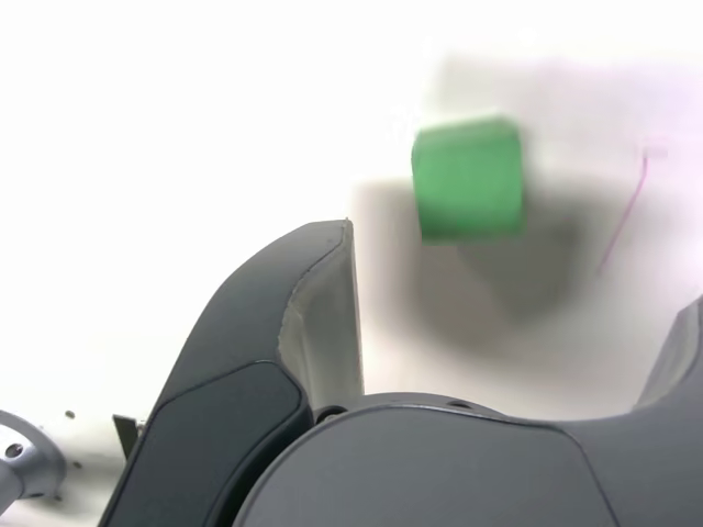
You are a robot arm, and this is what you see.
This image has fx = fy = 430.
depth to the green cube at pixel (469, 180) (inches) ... 6.4
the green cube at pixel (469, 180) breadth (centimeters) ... 4.0
